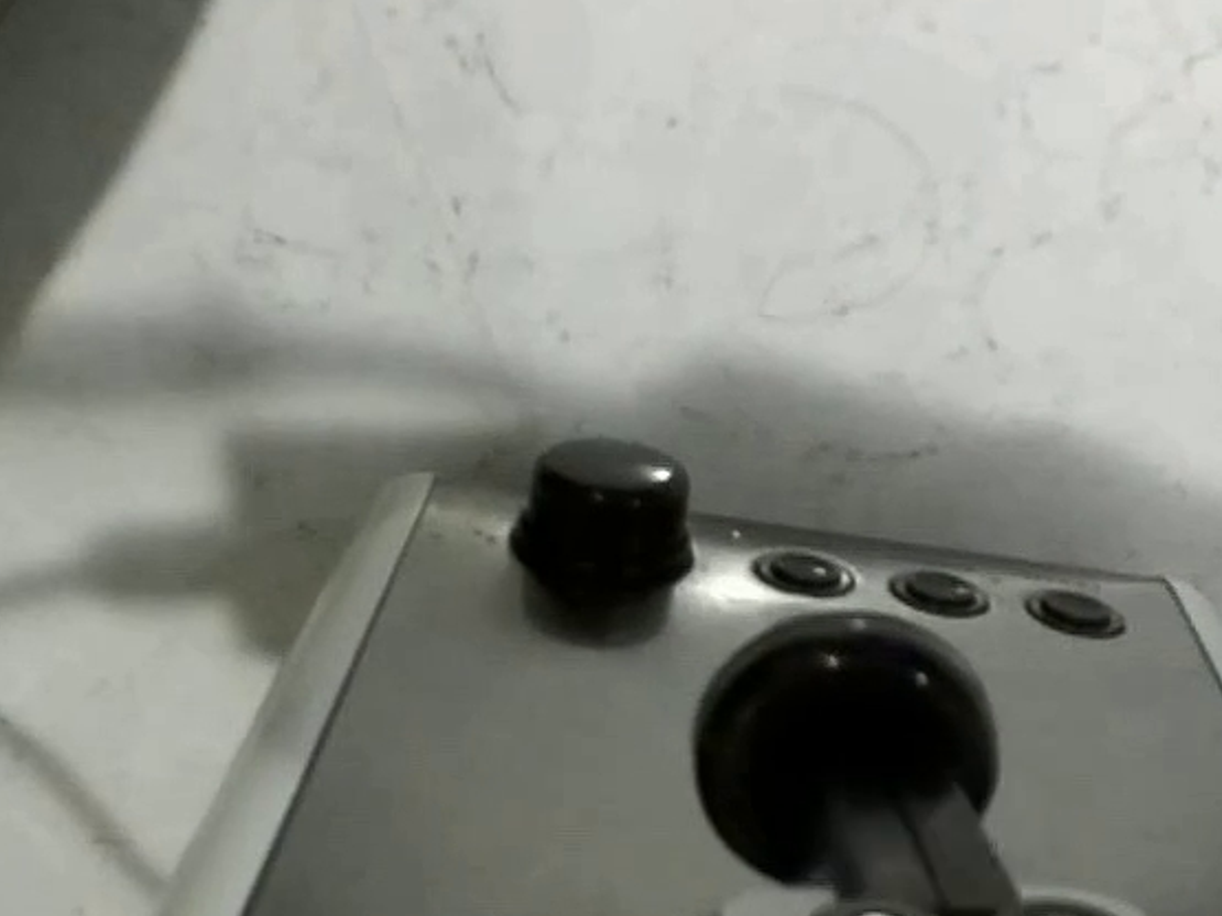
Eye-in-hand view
Question: From the camera, how far is the small button at (961,600)? Measure in millimeters.
Answer: Estimated at 259 mm.

Question: In the real world, how wide is the black knob at (597,538)? Measure in millimeters.
Answer: 27 mm wide.

